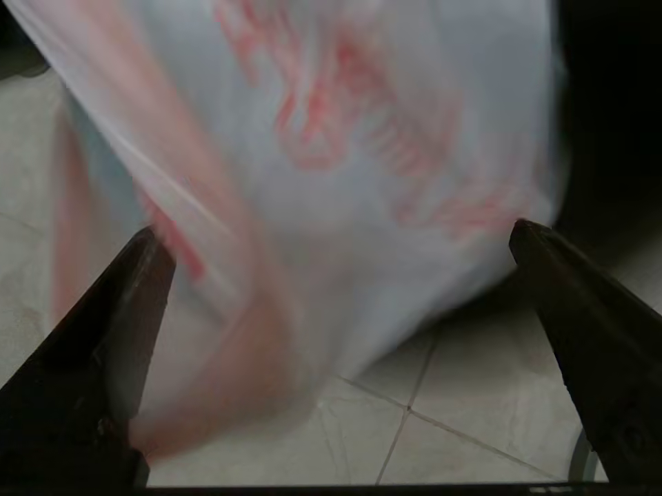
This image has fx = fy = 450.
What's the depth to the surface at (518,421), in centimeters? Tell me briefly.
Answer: The z-distance from the camera to the surface at (518,421) is 38.5 cm.
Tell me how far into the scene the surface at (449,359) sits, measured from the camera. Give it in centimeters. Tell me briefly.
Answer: The surface at (449,359) has a depth from the camera of 39.8 cm.
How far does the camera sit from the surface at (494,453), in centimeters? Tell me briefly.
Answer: In camera coordinates, the surface at (494,453) has a depth of 38.3 cm.
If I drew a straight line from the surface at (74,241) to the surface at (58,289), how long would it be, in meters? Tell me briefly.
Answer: The surface at (58,289) lies at a distance from the surface at (74,241) of about 0.053 m.
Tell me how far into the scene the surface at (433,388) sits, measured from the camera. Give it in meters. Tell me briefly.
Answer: From where the picture was taken, the surface at (433,388) is about 0.396 m away.
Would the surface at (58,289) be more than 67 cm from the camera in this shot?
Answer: No.
